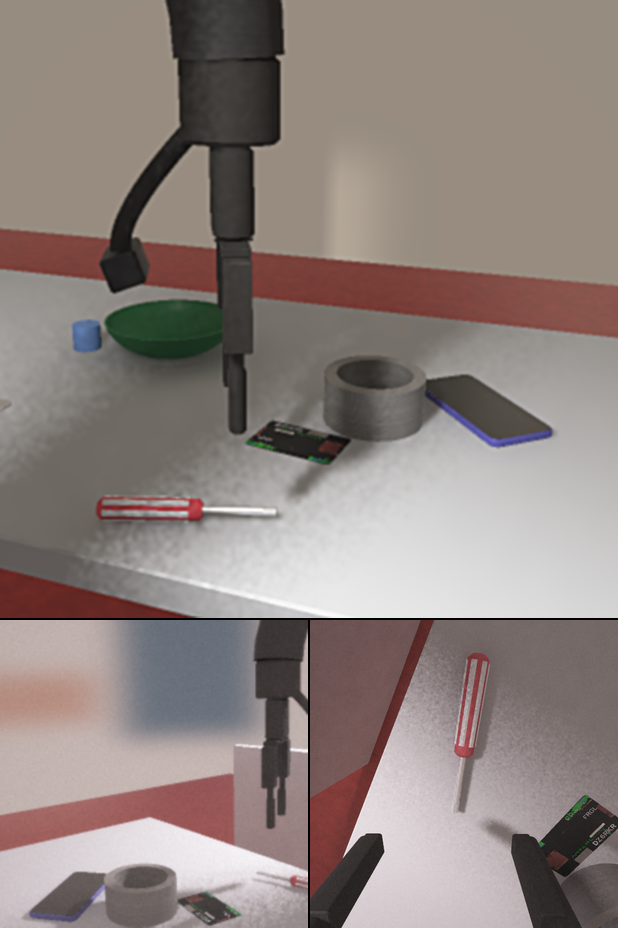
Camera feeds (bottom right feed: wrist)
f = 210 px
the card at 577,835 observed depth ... 0.215 m.
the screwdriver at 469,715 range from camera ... 0.163 m.
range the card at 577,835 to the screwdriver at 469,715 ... 0.166 m.
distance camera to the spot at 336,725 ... 0.681 m.
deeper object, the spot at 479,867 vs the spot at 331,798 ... The spot at 331,798.
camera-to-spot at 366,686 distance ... 0.748 m.
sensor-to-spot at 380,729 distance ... 1.101 m.
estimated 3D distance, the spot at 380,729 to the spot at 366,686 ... 0.373 m.
